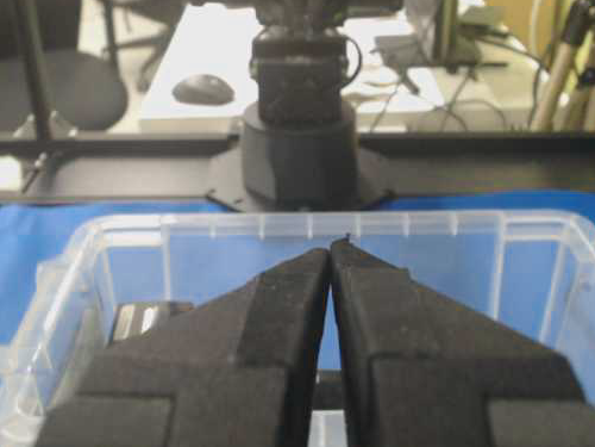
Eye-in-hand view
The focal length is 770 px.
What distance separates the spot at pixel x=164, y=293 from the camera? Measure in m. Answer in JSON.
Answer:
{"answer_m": 0.499}
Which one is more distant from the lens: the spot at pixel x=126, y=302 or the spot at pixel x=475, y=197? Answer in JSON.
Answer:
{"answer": "spot at pixel x=475, y=197"}
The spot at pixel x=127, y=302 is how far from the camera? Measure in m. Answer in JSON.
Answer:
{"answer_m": 0.496}
